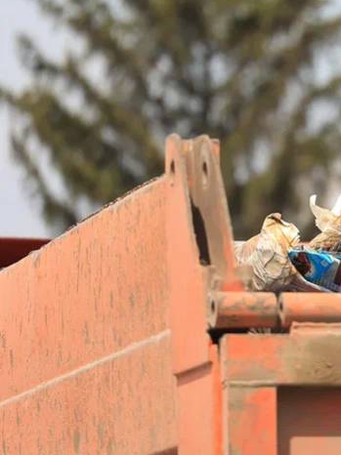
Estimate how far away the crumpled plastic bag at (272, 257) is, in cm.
665.2
